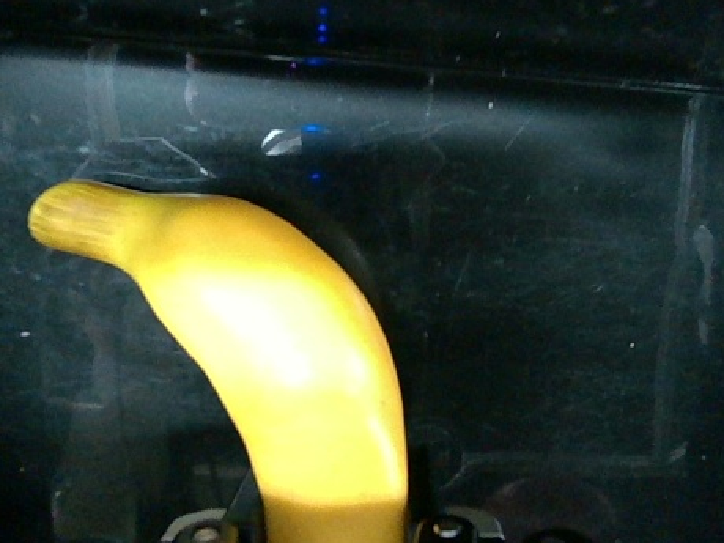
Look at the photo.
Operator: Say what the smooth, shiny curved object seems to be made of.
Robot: Possibly smooth plastic, like a toy fruit.
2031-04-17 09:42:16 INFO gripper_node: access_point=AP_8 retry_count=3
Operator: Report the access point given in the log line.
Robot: The access point in the log line is AP_8.
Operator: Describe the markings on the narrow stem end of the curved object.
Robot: The stem end has thin, darker streaks running along it.
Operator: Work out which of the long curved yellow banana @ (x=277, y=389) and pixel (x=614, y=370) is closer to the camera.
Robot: The long curved yellow banana @ (x=277, y=389).
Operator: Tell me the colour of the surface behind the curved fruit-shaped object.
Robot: The surface is mostly black.
